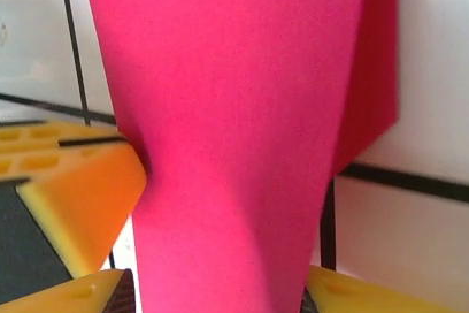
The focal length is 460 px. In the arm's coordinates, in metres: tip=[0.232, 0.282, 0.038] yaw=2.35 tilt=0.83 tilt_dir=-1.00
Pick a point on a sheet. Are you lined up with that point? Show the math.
Sheet: pixel (235, 70)
Where the gripper would land if lowered straight down: (280, 244)
Error right in the image ≈ -0.014 m
Error up in the image ≈ 0.041 m
Image right, in the arm's axes = (cos(yaw), sin(yaw)) = (cos(2.35), sin(2.35)) = (-0.703, 0.711)
Image up, in the arm's axes = (-sin(yaw), cos(yaw)) = (-0.711, -0.703)
Move = error right * image right + error up * image up = -0.014 * (-0.703, 0.711) + 0.041 * (-0.711, -0.703) = (-0.019, -0.039) m
Target = tip + move = (0.232, 0.282) + (-0.019, -0.039) = (0.213, 0.243) m
Distance to move = sqrt((-0.019)^2 + (-0.039)^2) = 0.043 m
Lined up (within 0.02 m)? 0.043 >= 0.02, so no
